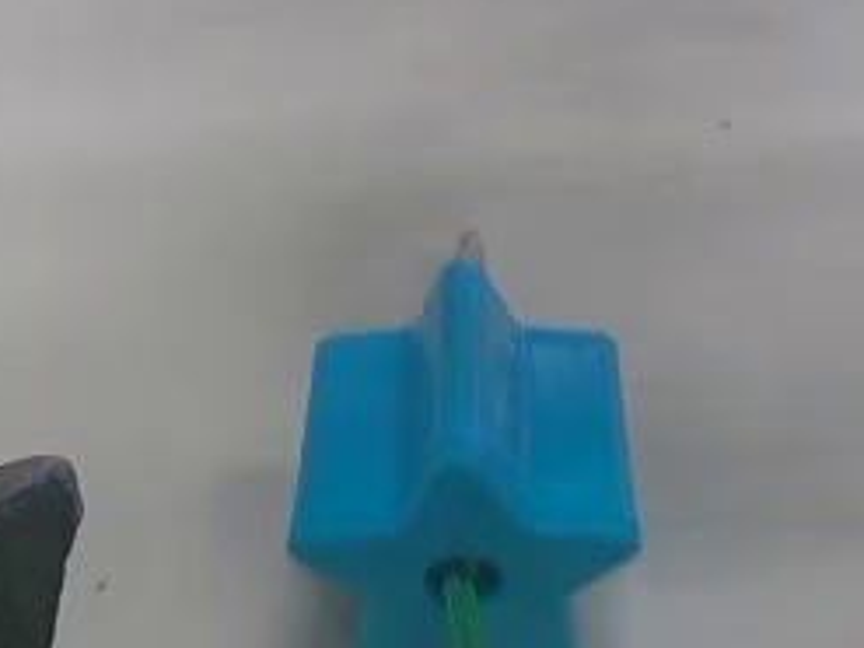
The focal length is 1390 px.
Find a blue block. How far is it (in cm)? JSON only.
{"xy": [466, 432], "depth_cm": 12.8}
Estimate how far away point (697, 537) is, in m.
0.151
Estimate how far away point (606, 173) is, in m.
0.200
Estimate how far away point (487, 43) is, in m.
0.228
